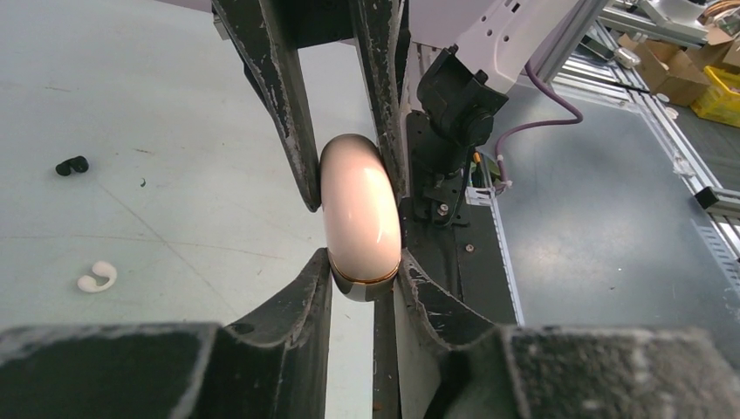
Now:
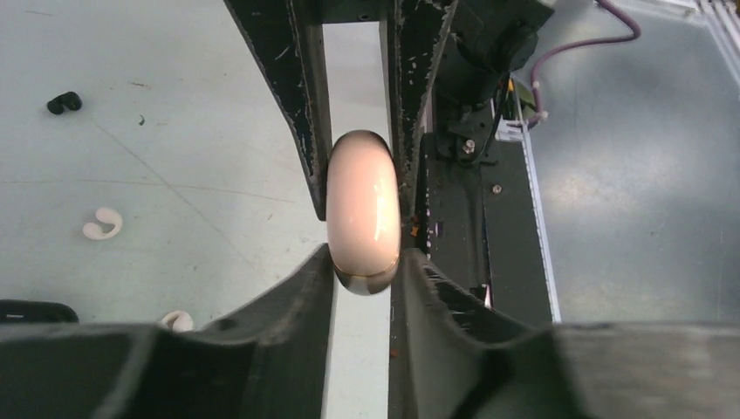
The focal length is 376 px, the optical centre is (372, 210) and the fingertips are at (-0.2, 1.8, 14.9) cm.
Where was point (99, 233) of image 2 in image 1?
[93, 286]
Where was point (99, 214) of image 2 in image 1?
[96, 267]
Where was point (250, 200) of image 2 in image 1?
[241, 256]
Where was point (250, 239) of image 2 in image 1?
[239, 293]
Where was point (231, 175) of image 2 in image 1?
[224, 233]
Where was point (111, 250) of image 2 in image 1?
[103, 303]
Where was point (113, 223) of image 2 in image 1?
[108, 276]
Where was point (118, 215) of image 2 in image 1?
[113, 268]
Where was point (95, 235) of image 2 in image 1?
[89, 287]
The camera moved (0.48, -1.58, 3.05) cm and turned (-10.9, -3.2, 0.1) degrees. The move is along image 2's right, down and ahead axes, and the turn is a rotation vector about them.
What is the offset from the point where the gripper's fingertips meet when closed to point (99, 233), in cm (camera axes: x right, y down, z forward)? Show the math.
Same point in image 1: (93, 286)
Lens distortion: small
Without the rotation = (93, 286) rotated by (10.9, 3.2, -0.1) degrees = (129, 212)
Disparity in x = 129 - 99 = 30 px
Pixels from centre = 129 - 372 = -243 px
Depth = (focal length * move right - pixels from centre * move ahead) / disparity = (376 * 0.48 - (-243) * 3.05) / 30 = (180.48 - (-741.15)) / 30 = 921.63 / 30 = 30.7 cm
Right of the camera: about -22.6 cm
Down from the camera: about 1.9 cm
Offset = (right, down, depth) - fingertips = (-22.6, 1.9, 30.7) - (-0.2, 1.8, 14.9) = (-22.4, 0.1, 15.8) cm
Between the fingers? no
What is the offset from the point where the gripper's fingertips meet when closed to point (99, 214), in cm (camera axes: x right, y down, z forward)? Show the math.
Same point in image 1: (96, 267)
Lens distortion: small
Without the rotation = (96, 267) rotated by (10.9, 3.2, -0.1) degrees = (130, 195)
Disparity in x = 130 - 99 = 31 px
Pixels from centre = 130 - 372 = -242 px
Depth = (focal length * move right - pixels from centre * move ahead) / disparity = (376 * 0.48 - (-242) * 3.05) / 31 = (180.48 - (-738.1)) / 31 = 918.58 / 31 = 29.6 cm
Right of the camera: about -21.7 cm
Down from the camera: about 0.3 cm
Offset = (right, down, depth) - fingertips = (-21.7, 0.3, 29.6) - (-0.2, 1.8, 14.9) = (-21.5, -1.5, 14.7) cm
Between the fingers? no
